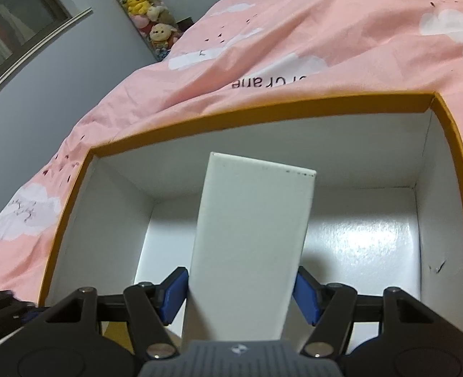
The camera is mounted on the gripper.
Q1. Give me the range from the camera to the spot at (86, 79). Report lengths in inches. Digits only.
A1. 53.5

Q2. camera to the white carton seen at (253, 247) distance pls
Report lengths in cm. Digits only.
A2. 11.7

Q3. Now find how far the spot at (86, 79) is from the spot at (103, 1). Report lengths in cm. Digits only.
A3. 65.1

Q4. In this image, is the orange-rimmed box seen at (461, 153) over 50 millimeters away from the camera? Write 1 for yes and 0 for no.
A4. 1

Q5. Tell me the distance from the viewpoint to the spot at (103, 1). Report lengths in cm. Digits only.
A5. 137.4

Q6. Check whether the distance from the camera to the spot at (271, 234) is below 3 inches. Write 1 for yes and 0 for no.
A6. 0

